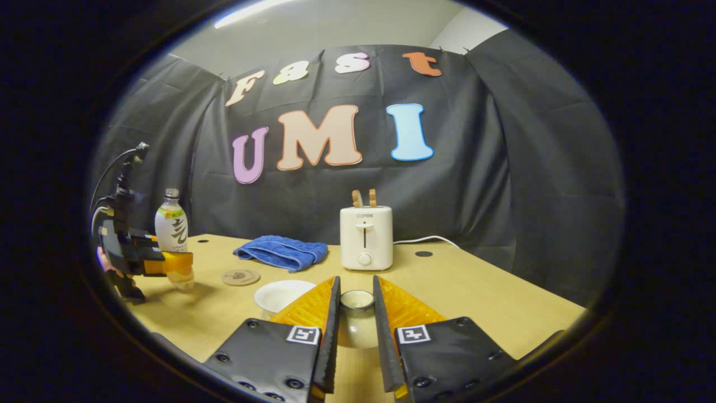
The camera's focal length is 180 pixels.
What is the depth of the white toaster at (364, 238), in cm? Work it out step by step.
Actual span ≈ 12.8 cm
Edge pixels: (340, 238), (392, 238)
Apparent span = 392 - 340 = 52 px
Distance from the camera = focal length * actual span / apparent span = 180 * 12.8 / 52 = 44.3 cm
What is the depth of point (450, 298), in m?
0.244
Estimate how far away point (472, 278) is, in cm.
30.5
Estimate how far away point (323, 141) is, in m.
0.715
